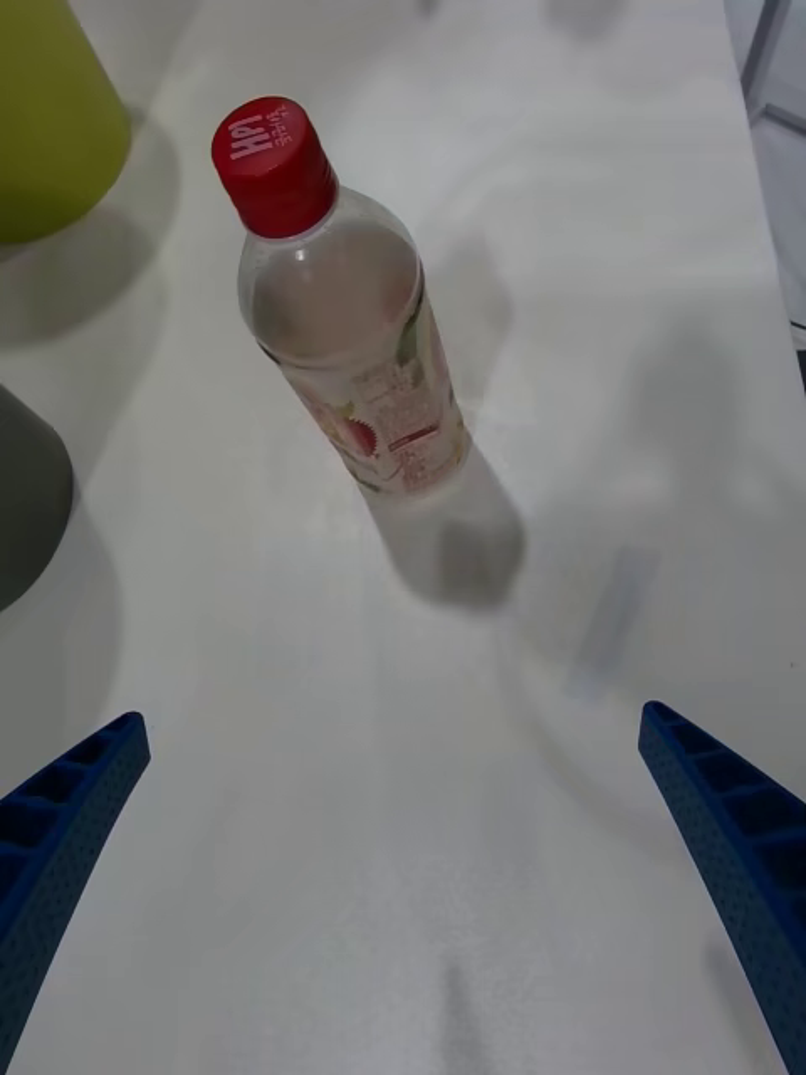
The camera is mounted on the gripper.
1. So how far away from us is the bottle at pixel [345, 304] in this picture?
21.9 centimeters.
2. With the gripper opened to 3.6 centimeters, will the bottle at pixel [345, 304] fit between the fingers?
No.
